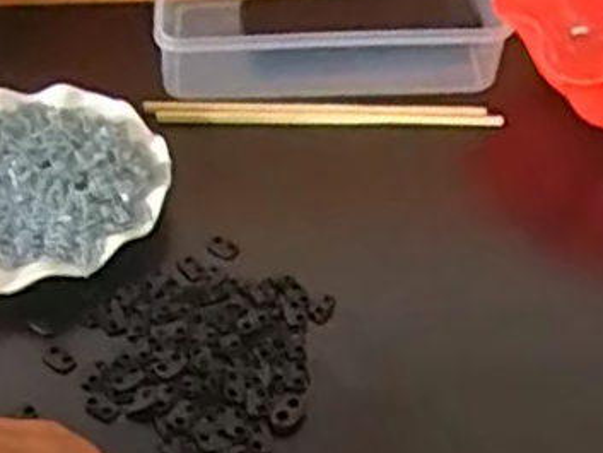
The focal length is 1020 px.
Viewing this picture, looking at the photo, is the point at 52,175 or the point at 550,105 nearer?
the point at 52,175

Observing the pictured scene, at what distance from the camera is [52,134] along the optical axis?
0.65 metres

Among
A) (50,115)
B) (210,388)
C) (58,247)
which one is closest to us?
(210,388)

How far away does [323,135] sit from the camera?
725mm

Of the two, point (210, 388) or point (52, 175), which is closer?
point (210, 388)

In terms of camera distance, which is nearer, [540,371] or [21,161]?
[540,371]

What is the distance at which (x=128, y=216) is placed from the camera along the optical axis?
0.60 meters

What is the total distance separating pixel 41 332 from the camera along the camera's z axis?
569 millimetres

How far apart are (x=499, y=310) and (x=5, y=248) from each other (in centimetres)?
28.7

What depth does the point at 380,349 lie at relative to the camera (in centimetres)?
57.8

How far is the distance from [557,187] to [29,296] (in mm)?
341

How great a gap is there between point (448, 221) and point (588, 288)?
91 millimetres

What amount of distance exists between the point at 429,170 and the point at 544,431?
22.2 centimetres

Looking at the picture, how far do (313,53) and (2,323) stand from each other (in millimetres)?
308

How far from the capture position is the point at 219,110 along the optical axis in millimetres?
719

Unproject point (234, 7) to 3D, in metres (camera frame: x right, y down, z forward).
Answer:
(-0.054, -0.172, 0.824)

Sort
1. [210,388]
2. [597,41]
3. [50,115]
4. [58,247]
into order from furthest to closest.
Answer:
[597,41] > [50,115] > [58,247] > [210,388]

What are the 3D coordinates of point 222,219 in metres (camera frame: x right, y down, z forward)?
(-0.049, -0.004, 0.636)

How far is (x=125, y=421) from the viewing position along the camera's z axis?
20.41 inches

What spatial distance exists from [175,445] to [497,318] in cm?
20.2

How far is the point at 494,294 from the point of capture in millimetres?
615

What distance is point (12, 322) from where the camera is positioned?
566 millimetres

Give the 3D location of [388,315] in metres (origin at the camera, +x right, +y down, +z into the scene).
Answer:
(0.048, 0.051, 0.599)
